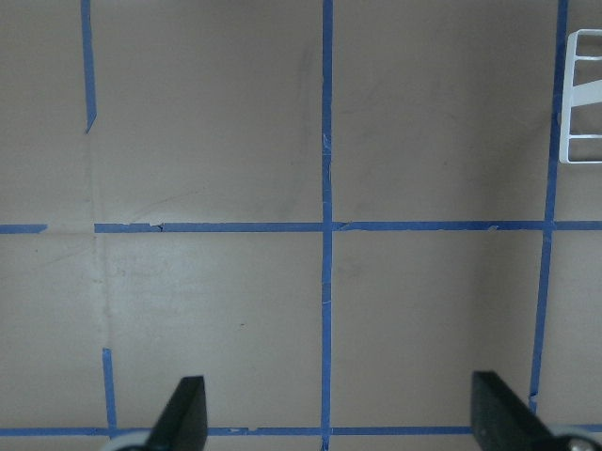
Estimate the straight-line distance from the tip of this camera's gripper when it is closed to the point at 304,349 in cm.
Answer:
34.0

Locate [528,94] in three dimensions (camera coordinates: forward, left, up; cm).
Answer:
(44.9, -23.2, 13.5)

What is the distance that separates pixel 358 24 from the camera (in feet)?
1.44

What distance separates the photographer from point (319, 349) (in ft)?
1.61

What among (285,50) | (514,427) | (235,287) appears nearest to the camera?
(514,427)

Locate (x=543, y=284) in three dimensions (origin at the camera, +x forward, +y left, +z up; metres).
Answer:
(0.480, -0.264, -0.065)

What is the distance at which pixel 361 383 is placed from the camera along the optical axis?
0.50 meters

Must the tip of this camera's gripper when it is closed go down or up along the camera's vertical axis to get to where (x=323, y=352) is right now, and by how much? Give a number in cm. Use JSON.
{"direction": "down", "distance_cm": 8.5}

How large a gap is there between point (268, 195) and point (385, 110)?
0.15 m

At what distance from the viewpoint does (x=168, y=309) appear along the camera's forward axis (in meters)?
0.48

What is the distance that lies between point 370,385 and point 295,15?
406 millimetres

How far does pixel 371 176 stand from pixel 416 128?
0.07 metres

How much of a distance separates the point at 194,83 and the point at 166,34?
0.179 feet

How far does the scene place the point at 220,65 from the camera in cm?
44.4

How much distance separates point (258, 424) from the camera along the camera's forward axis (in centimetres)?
50.4

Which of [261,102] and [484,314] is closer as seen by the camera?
[261,102]

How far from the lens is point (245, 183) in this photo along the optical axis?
46.2cm

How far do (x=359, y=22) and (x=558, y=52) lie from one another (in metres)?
0.20

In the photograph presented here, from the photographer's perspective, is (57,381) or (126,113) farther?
(57,381)

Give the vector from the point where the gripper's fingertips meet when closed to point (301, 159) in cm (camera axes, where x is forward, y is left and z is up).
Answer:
(29.8, 1.3, 12.7)

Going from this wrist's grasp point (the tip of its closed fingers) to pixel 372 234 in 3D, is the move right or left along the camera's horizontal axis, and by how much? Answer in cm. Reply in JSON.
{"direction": "right", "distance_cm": 6.3}

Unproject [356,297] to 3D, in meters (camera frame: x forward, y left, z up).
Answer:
(0.481, -0.059, -0.079)

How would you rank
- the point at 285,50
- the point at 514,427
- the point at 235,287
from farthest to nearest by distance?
the point at 235,287 > the point at 285,50 > the point at 514,427

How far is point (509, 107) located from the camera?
45.1 centimetres

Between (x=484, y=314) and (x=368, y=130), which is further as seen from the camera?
(x=484, y=314)

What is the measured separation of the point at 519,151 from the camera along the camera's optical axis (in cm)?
45.8

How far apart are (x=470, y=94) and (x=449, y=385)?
32.1cm
